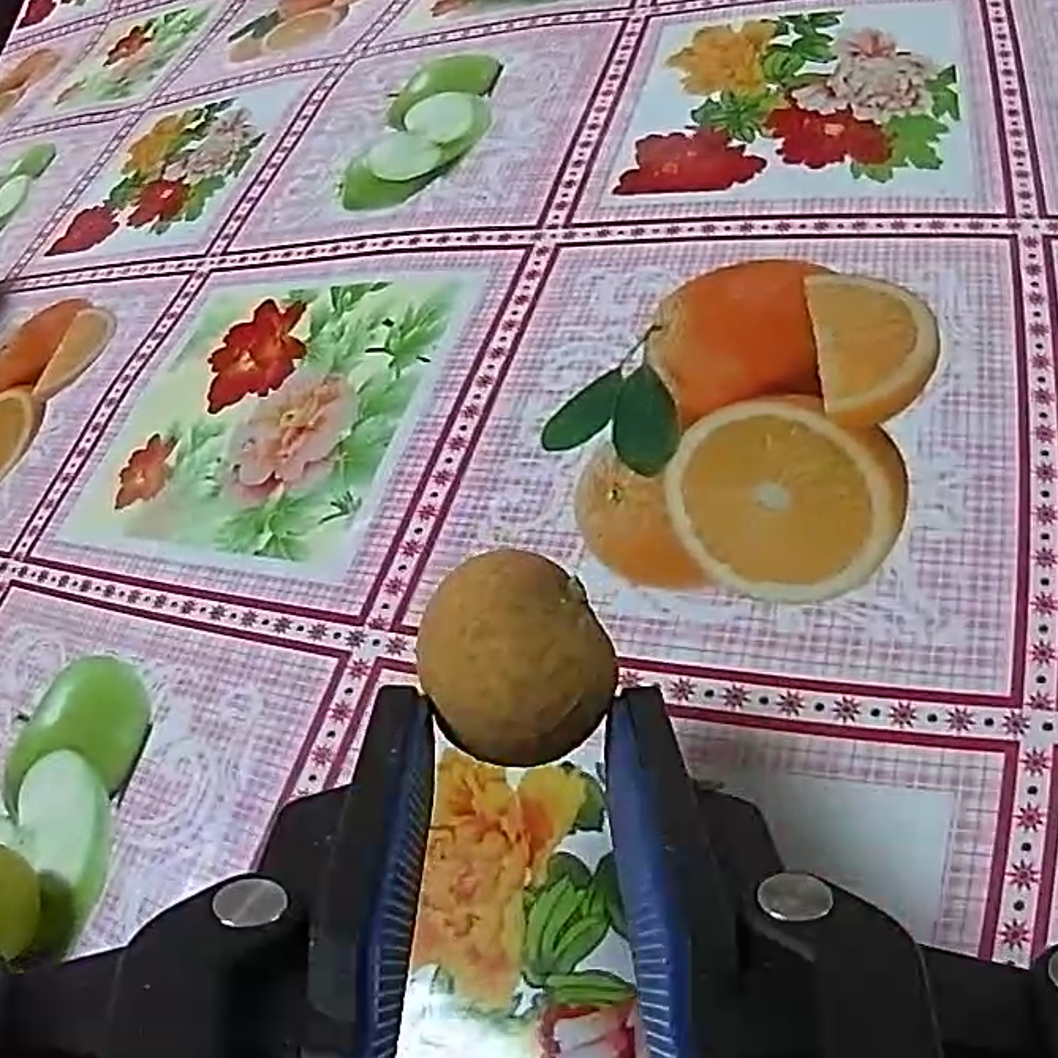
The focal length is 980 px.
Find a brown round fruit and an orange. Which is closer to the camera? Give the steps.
Brown round fruit: at (516, 665), depth: about 11.6 cm
Orange: at (788, 508), depth: about 17.8 cm
Depths: 11.6 < 17.8
Answer: brown round fruit
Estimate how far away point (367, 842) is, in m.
0.087
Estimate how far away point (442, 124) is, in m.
0.313
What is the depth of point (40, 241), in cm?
38.0
